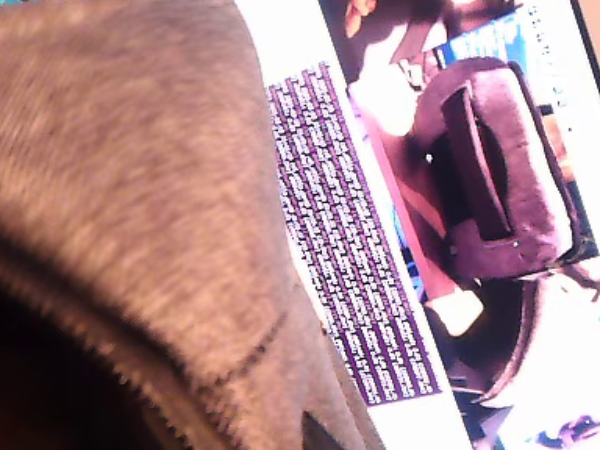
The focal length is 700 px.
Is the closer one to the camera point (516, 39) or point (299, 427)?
point (299, 427)

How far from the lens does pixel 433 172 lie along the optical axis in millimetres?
533

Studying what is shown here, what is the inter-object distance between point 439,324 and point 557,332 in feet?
0.274

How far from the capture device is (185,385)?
0.090 m

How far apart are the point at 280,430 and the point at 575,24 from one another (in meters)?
0.457

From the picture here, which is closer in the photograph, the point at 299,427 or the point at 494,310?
the point at 299,427

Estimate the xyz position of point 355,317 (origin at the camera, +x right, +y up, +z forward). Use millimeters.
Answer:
(46, -76, 577)

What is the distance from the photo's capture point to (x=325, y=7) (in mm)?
540

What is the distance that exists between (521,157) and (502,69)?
0.061m

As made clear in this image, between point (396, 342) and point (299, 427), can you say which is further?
point (396, 342)

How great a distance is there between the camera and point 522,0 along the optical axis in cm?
49.4

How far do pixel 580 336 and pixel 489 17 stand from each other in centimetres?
23.3

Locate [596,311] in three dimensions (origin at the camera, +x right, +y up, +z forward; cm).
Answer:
(20.9, -6.2, 51.1)

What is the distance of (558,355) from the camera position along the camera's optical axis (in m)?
0.524

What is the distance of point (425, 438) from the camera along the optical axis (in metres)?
0.572

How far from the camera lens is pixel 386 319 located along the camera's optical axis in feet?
1.859

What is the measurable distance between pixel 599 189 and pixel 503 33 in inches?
4.89

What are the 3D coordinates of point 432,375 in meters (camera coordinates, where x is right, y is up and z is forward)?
(0.105, -0.120, 0.561)

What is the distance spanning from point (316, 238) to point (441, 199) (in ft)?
0.345

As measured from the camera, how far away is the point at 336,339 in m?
0.587

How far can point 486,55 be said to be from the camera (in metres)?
0.506
